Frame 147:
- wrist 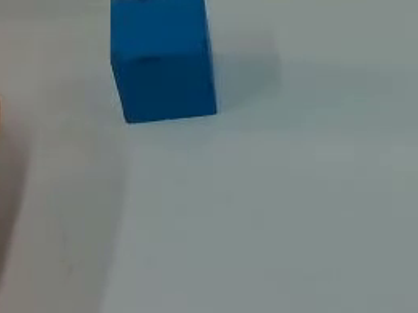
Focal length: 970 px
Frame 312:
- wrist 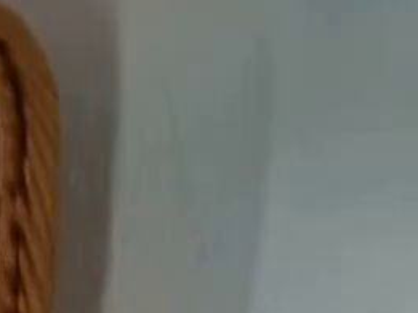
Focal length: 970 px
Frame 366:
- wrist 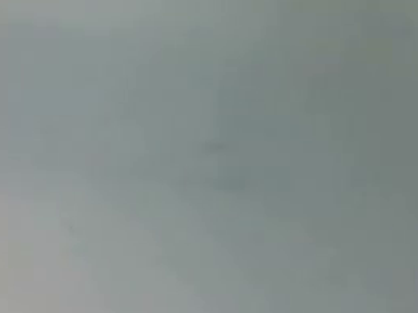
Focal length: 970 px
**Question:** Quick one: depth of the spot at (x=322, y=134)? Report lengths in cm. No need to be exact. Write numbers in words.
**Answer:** Thirty-five centimetres

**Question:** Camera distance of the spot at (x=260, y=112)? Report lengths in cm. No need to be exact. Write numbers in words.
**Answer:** Thirty-five centimetres

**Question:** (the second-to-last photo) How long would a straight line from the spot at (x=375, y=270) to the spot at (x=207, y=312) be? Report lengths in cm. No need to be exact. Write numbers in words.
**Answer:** Six centimetres

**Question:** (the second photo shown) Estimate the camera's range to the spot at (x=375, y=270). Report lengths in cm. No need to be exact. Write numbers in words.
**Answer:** Thirty centimetres

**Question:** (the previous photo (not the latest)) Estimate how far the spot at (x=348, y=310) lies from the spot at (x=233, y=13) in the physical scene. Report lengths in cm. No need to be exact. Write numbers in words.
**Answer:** Ten centimetres

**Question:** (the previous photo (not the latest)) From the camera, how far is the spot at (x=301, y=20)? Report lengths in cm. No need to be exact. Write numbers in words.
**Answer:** Thirty-one centimetres

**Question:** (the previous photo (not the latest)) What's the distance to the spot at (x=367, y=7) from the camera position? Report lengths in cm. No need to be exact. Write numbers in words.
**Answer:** Thirty-one centimetres

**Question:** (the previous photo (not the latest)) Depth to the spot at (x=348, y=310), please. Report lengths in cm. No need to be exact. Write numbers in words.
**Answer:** Thirty-one centimetres

